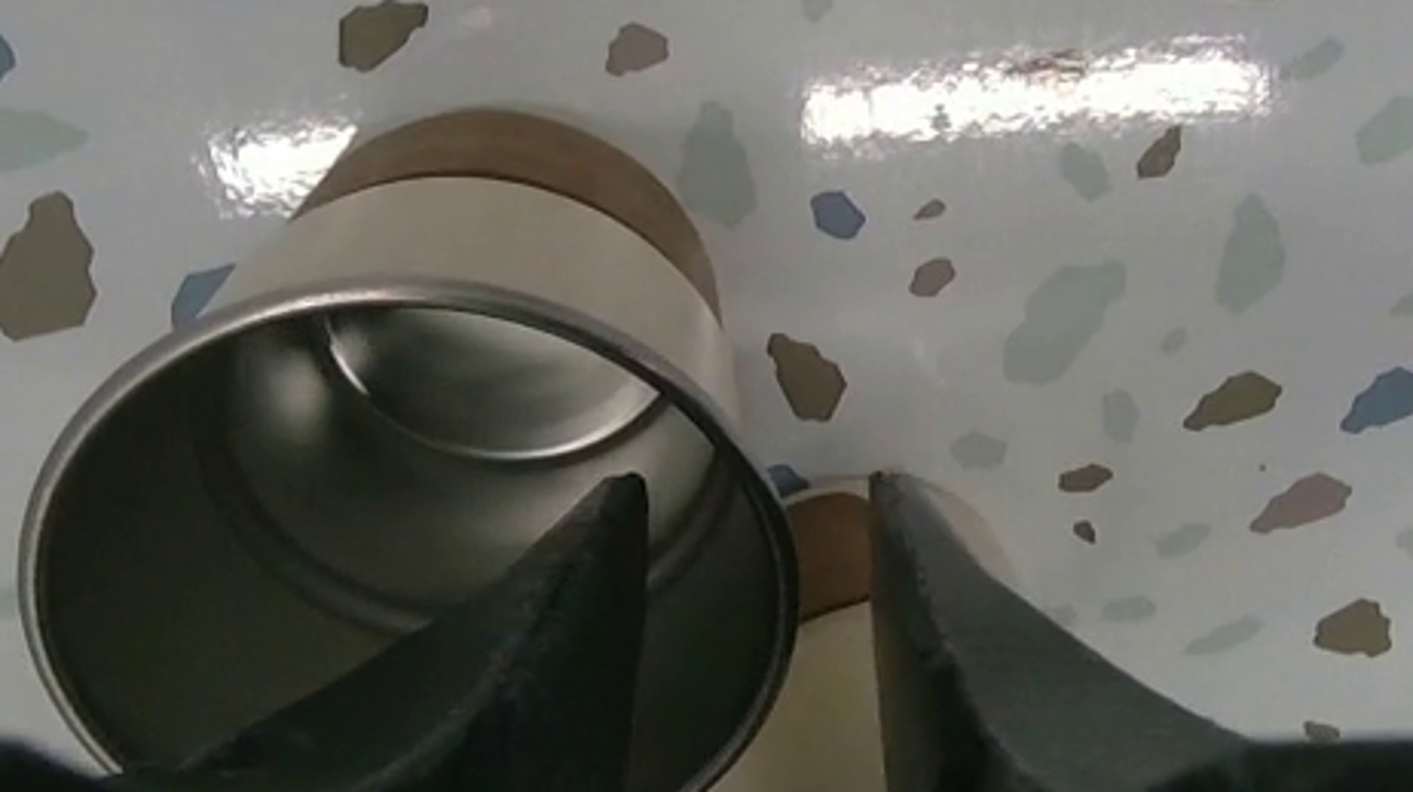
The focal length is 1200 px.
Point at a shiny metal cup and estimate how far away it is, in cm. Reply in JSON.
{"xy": [172, 588], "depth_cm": 13.8}
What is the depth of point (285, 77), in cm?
17.9
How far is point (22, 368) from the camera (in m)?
0.192
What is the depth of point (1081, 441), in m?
0.225
